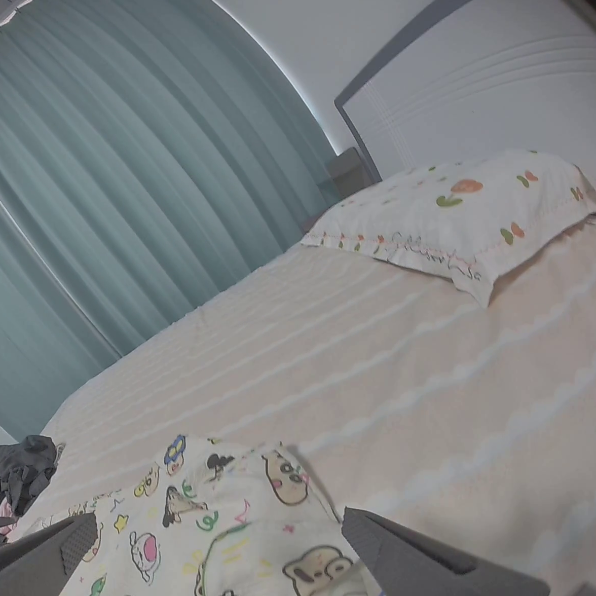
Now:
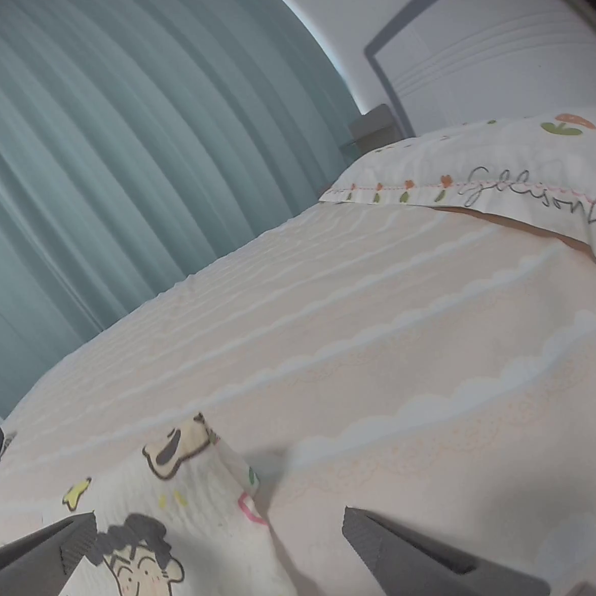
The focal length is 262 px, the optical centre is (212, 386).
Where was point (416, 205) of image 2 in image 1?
[363, 254]
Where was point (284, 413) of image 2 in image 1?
[278, 388]
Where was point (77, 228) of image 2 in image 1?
[93, 267]
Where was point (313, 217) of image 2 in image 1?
[295, 258]
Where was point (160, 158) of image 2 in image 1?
[165, 204]
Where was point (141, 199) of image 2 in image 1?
[150, 240]
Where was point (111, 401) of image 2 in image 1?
[166, 402]
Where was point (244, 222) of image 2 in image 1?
[239, 256]
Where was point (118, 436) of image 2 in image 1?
[183, 418]
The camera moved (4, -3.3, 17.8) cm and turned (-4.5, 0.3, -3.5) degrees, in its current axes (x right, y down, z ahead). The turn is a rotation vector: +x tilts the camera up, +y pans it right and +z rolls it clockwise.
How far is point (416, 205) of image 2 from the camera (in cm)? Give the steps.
In image 1: (363, 254)
Lens distortion: too large to triangulate
Depth by eye ≈ 26.6 cm
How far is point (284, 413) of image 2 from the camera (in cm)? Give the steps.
In image 1: (278, 388)
Lens distortion: small
Corrected for the turn = (278, 388) rotated by (4.5, -0.3, 3.5) degrees = (277, 371)
Shift in y = 371 - 413 = -42 px
Pixels from centre = 371 - 386 = -15 px
Depth = (focal length * move down - pixels from centre * move ahead) / shift = (262 * (-3.3) - (-15) * 17.8) / (-42) = (-864.6 - (-267)) / (-42) = -597.6 / (-42) = 14.2 cm
